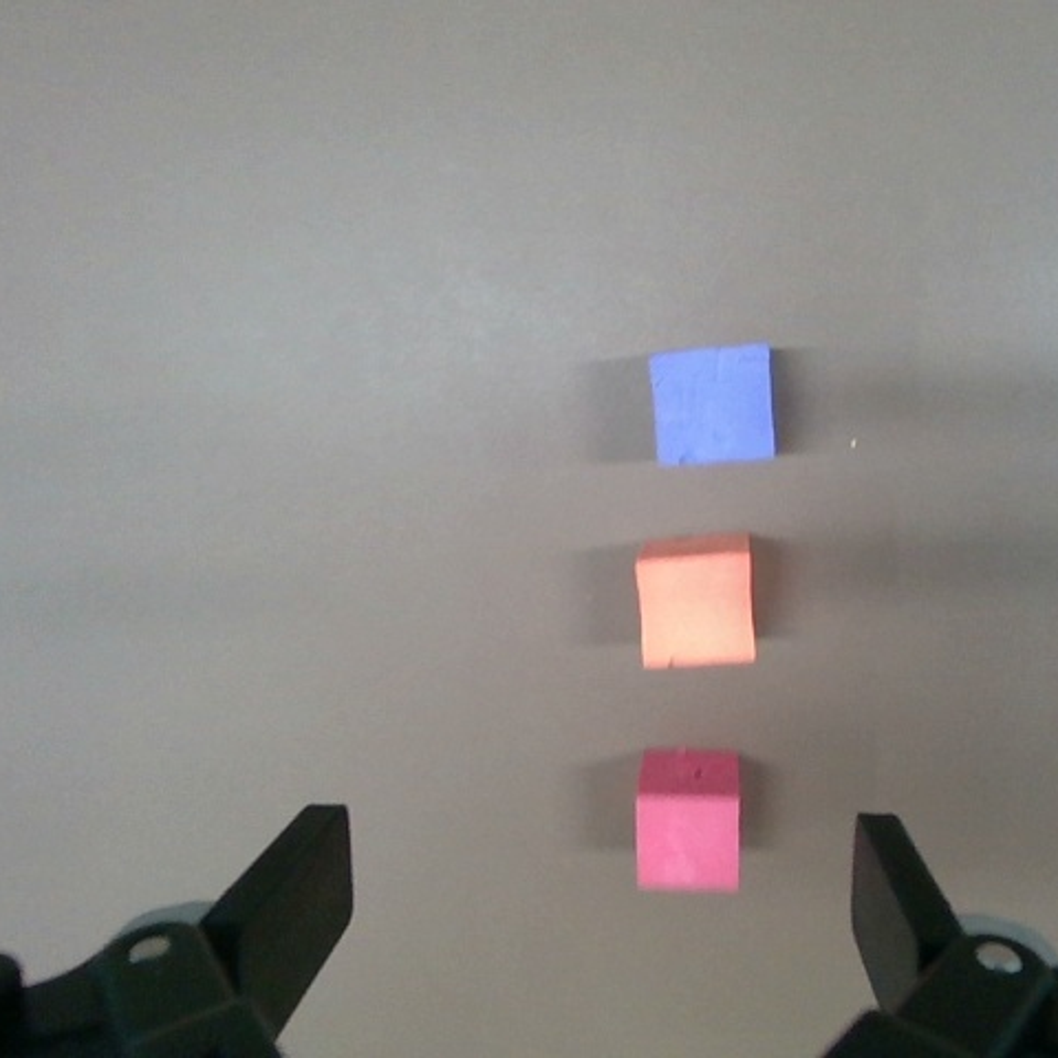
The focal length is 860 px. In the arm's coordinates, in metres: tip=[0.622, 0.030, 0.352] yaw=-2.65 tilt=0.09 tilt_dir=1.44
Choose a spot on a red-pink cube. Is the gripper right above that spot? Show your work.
Red-pink cube: at (688, 816)
Spot straight below the gripper: (669, 560)
Error right in the picture ≈ 0.008 m
Error up in the picture ≈ -0.152 m
Picture right, in the arm's axes = (cos(yaw), sin(yaw)) = (cos(-2.65), sin(-2.65)) = (-0.882, -0.472)
Picture up, in the arm's axes = (-sin(yaw), cos(yaw)) = (0.472, -0.882)
Move = error right × picture right + error up × picture up = 0.008 × (-0.882, -0.472) + (-0.152) × (0.472, -0.882) = (-0.079, 0.130) m
Goal = tip + move = (0.622, 0.030) + (-0.079, 0.130) = (0.543, 0.160) m
Length of the move = √((-0.079)² + 0.130²) = 0.152 m
Lined up (within 0.02 m)? 0.152 ≥ 0.02, so no
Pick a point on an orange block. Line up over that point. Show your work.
Orange block: at (697, 600)
Spot straight below the gripper: (669, 560)
Error right in the picture ≈ 0.015 m
Error up in the picture ≈ -0.021 m
Picture right, in the arm's axes = (cos(yaw), sin(yaw)) = (cos(-2.65), sin(-2.65)) = (-0.882, -0.472)
Picture up, in the arm's axes = (-sin(yaw), cos(yaw)) = (0.472, -0.882)
Move = error right × picture right + error up × picture up = 0.015 × (-0.882, -0.472) + (-0.021) × (0.472, -0.882) = (-0.023, 0.011) m
Goal = tip + move = (0.622, 0.030) + (-0.023, 0.011) = (0.599, 0.041) m
Length of the move = √((-0.023)² + 0.011²) = 0.025 m
Lined up to begin with (within 0.02 m)? 0.025 ≥ 0.02, so no
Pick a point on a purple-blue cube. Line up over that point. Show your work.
Purple-blue cube: at (710, 402)
Spot straight below the gripper: (669, 560)
Error right in the picture ≈ 0.023 m
Error up in the picture ≈ 0.085 m
Picture right, in the arm's axes = (cos(yaw), sin(yaw)) = (cos(-2.65), sin(-2.65)) = (-0.882, -0.472)
Picture up, in the arm's axes = (-sin(yaw), cos(yaw)) = (0.472, -0.882)
Move = error right × picture right + error up × picture up = 0.023 × (-0.882, -0.472) + 0.085 × (0.472, -0.882) = (0.020, -0.086) m
Goal = tip + move = (0.622, 0.030) + (0.020, -0.086) = (0.642, -0.056) m
Length of the move = √(0.020² + (-0.086)²) = 0.088 m
Lined up to begin with (within 0.02 m)? 0.088 ≥ 0.02, so no
